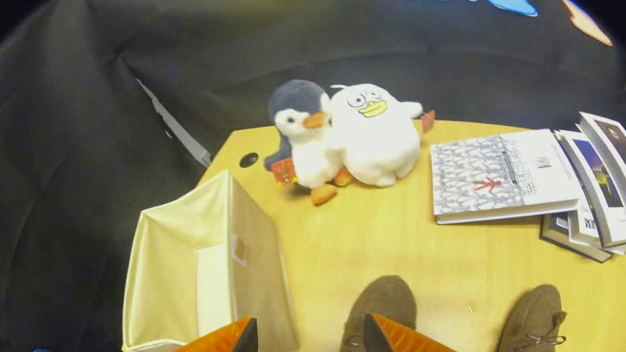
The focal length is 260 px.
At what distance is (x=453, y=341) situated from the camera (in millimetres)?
229

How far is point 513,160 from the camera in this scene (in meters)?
0.32

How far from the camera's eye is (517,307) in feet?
0.74

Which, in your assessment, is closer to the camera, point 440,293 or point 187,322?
point 440,293

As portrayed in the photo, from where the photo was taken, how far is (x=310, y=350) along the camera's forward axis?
10.91 inches

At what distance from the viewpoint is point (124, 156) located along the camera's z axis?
75.1cm

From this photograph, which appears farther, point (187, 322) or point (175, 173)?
point (175, 173)

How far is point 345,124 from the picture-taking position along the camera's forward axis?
0.40 m

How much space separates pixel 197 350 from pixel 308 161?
0.37 meters

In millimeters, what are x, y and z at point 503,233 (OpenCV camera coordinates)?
(307, 88, 317)

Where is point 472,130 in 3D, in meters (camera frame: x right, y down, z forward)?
(0.365, -0.138, 0.505)

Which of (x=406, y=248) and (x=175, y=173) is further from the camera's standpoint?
(x=175, y=173)

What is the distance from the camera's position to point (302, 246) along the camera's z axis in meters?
0.41

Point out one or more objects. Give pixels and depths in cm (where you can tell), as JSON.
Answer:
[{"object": "brown slipper", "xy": [383, 301]}, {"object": "wooden worktop", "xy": [428, 262], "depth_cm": 32.8}, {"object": "cream fabric storage box", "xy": [200, 262], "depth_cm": 44.7}]

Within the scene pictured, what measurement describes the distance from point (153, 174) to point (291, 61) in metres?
0.70

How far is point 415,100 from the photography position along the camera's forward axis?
1.964ft

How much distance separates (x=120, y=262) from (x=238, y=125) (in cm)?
72.6

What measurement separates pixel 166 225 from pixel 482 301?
53.8 centimetres
